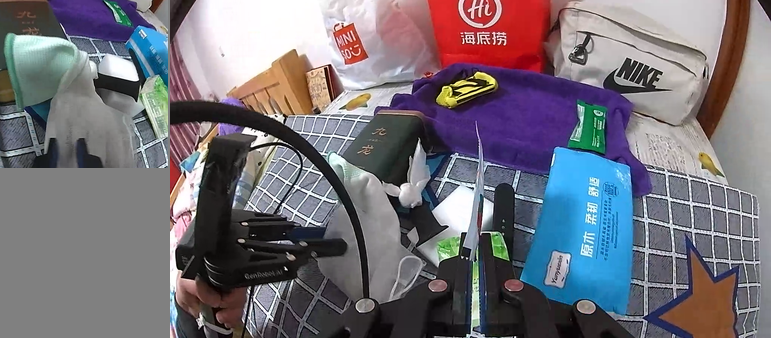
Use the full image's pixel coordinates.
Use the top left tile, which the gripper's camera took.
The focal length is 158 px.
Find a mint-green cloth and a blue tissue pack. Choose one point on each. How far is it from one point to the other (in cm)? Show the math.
Mint-green cloth: at (36, 68), depth ≈ 11.1 cm
Blue tissue pack: at (153, 53), depth ≈ 22.2 cm
Offset in the image plane ≈ 17.7 cm
Depth offset = 22.2 − 11.1 = 11.1 cm
Total distance = √(offset in the image plane² + depth offset²) = √(17.7² + 11.1²) = 20.9 cm
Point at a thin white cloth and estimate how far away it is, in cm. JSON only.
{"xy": [89, 130], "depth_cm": 13.6}
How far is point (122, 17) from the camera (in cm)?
33.3
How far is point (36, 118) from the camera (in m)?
0.163
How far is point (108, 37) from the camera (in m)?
0.264
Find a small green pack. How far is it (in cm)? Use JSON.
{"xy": [161, 107], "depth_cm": 16.4}
